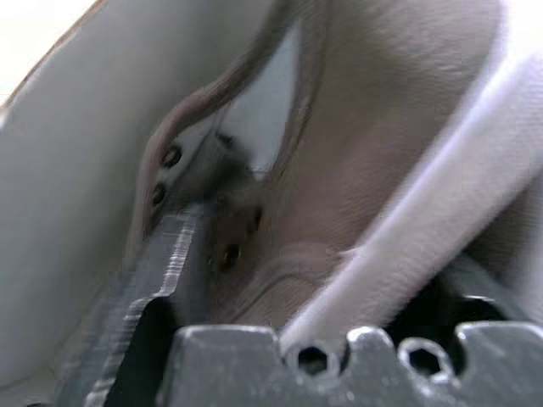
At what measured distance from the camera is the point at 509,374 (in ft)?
0.166

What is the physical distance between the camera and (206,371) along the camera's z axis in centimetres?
5.0

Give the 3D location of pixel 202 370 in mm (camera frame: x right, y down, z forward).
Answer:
(-10, 25, 50)

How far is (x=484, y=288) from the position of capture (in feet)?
0.188

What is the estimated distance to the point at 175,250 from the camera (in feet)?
0.219

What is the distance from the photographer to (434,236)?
56 millimetres

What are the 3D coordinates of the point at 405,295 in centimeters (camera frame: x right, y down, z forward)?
(2.5, 1.6, 5.9)

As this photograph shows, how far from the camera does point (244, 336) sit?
2.16 inches

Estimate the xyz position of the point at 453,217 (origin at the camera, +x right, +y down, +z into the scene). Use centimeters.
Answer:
(3.1, 0.2, 5.6)

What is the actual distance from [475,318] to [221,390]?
1.74 inches

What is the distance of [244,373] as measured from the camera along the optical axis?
0.050m

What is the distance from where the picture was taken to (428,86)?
5.9 cm

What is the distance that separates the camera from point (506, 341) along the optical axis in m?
0.055
